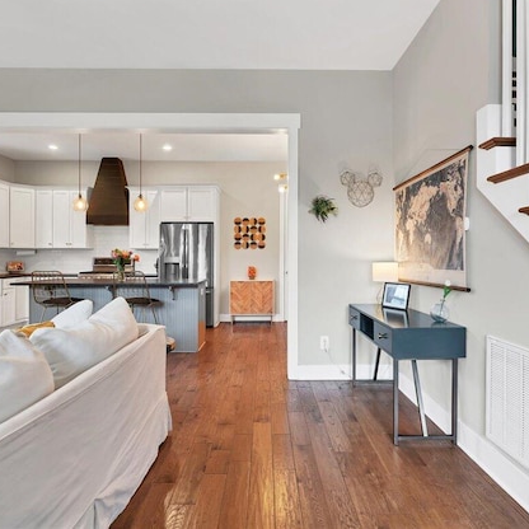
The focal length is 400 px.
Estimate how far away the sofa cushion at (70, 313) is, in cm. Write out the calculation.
Endpoints: (53, 325), (93, 305)
True span: about 25.3 cm
Apparent span = sqrt((93 - 53)^2 + (325 - 305)^2) = 45 px
Depth = focal length * true span / apparent span = 400 * 25.3 / 45 = 224.9 cm
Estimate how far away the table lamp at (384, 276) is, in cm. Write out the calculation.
Endpoints: (379, 260), (379, 301)
True span: about 36.1 cm
Apparent span = 301 - 260 = 41 px
Depth = focal length * true span / apparent span = 400 * 36.1 / 41 = 352.2 cm
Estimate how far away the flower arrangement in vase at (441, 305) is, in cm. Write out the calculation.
Endpoints: (446, 281), (440, 322)
True span: about 28.1 cm
Apparent span = sqrt((446 - 440)^2 + (322 - 281)^2) = 41 px
Depth = focal length * true span / apparent span = 400 * 28.1 / 41 = 274.1 cm
